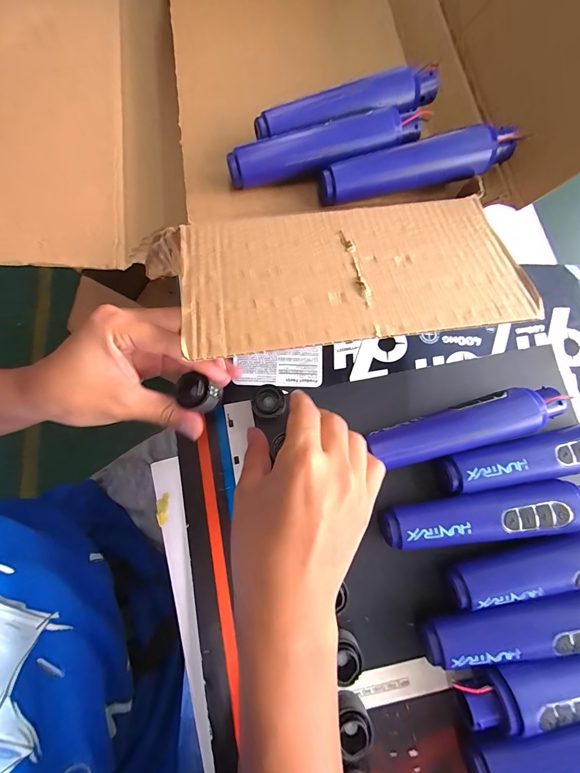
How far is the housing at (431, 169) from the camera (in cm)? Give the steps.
Edges: (319, 190), (519, 139)
Real span ≈ 18.2 cm
Apparent span = √((519 - 319)² + (190 - 139)²) = 206 px
Focal length ≈ 320 px
Depth = focal length × real span / apparent span = 320 × 18.2 / 206 = 28.3 cm
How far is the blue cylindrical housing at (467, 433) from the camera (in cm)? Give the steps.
Edges: (368, 451), (568, 399)
Real span ≈ 17.4 cm
Apparent span = √((568 - 368)² + (451 - 399)²) = 207 px
Depth = focal length × real span / apparent span = 320 × 17.4 / 207 = 26.9 cm
